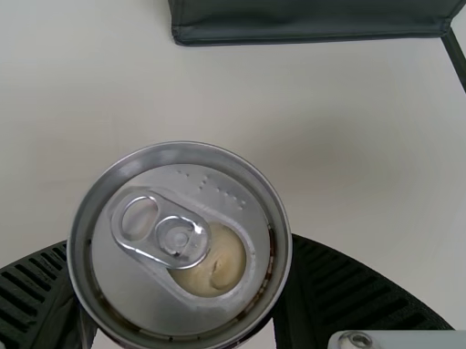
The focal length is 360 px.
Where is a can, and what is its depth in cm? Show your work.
Position in the image: (196, 191)
Opposite edges: (102, 329), (259, 172)
Apparent span = sqrt((259 - 102)^2 + (329 - 172)^2) = 222 px
True span: about 6.3 cm
Depth = focal length * true span / apparent span = 360 * 6.3 / 222 = 10.2 cm
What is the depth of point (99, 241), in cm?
10.3
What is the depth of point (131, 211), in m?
0.103
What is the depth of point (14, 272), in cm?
9.7
